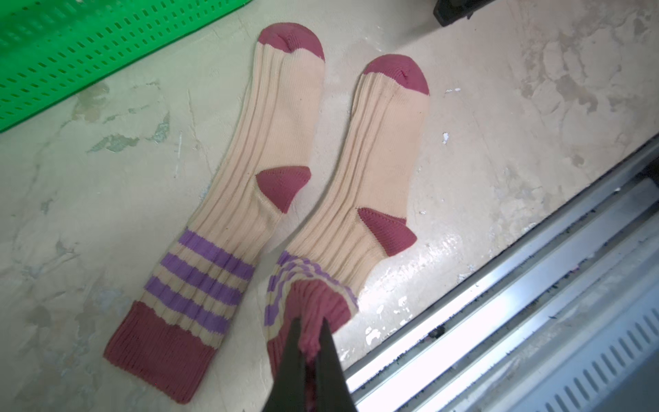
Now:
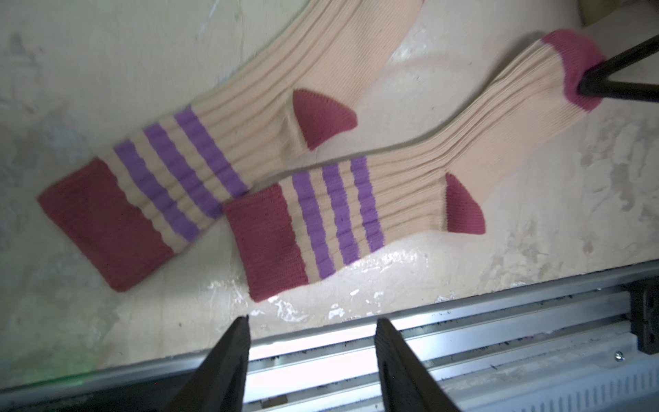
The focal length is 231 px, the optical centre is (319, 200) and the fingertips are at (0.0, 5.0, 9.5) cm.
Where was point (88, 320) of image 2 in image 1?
out of view
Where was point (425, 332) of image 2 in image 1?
[466, 314]
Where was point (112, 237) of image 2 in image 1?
[165, 359]
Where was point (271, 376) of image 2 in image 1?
out of view
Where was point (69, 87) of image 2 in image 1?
[101, 259]
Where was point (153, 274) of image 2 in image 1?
[206, 375]
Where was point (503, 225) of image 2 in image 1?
[484, 183]
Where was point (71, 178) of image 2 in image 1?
[122, 326]
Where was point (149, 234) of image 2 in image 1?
[191, 342]
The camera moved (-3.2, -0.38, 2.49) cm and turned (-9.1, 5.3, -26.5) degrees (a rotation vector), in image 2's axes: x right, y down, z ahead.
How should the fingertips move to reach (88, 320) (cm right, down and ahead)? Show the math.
In image 1: out of view, so can't triangulate
Estimated depth ≈ 15.1 cm
Right of the camera ≈ -15.2 cm
Down from the camera ≈ 7.4 cm
Offset = (right, down, depth) − fingertips = (-15.2, 7.4, 15.1) − (0.0, 5.0, 9.5) = (-15.2, 2.4, 5.6) cm
Would closing now pinch that exact spot? no
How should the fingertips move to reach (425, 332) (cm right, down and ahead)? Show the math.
In image 1: (466, 314)
Lens distortion: small
Without the rotation = (466, 314) rotated by (9.1, -5.3, 26.5) degrees = (379, 311)
Parallax in x = 379 − 425 = -46 px
Pixels from centre = 379 − 319 = 60 px
Depth = (focal length × move right − pixels from centre × move ahead) / parallax = (231 × (-3.2) − 60 × 2.49) / (-46) = (-739.2 − 149.4) / (-46) = -888.6 / (-46) = 19.3 cm
Right of the camera ≈ 8.9 cm
Down from the camera ≈ 10.4 cm
Offset = (right, down, depth) − fingertips = (8.9, 10.4, 19.3) − (0.0, 5.0, 9.5) = (8.9, 5.4, 9.8) cm
Would closing now pinch that exact spot? no
